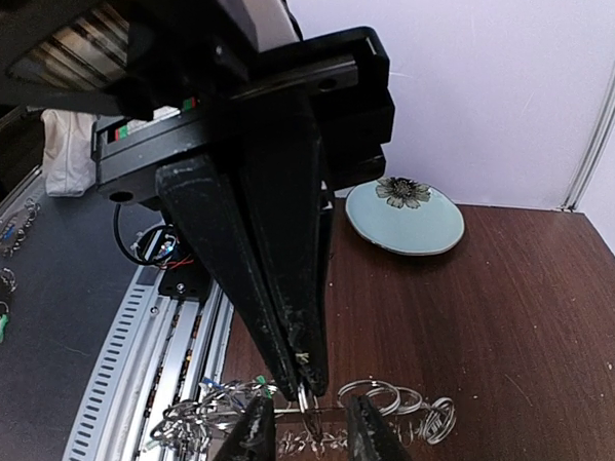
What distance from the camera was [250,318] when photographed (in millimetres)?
92

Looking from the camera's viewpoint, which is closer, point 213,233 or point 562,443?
point 213,233

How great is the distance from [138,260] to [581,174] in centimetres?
88.4

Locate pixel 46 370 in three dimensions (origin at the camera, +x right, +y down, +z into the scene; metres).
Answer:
(-0.323, 0.175, 0.325)

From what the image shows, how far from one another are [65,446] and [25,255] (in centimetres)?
36.0

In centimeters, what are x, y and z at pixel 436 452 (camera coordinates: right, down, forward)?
(13.1, 22.6, 28.9)

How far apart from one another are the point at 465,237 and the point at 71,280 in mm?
626

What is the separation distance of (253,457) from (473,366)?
1.257 ft

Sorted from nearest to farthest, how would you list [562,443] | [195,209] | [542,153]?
[195,209] → [562,443] → [542,153]

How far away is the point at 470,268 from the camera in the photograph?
0.485 metres

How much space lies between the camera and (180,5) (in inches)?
1.44

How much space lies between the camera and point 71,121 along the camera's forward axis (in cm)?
53.5

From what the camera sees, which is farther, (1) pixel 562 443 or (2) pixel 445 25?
(2) pixel 445 25

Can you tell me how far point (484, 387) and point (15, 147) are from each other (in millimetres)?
3647

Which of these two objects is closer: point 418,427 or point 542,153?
point 418,427

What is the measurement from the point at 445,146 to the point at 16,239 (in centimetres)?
82.2

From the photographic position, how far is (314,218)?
0.290ft

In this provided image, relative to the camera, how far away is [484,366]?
0.363 metres

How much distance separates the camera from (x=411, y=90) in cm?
54.7

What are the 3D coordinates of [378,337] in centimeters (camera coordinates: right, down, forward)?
(8.5, 12.8, 39.9)

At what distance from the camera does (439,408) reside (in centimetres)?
32.6

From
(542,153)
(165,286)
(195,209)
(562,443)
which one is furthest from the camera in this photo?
(542,153)

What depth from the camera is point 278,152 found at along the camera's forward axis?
87 millimetres
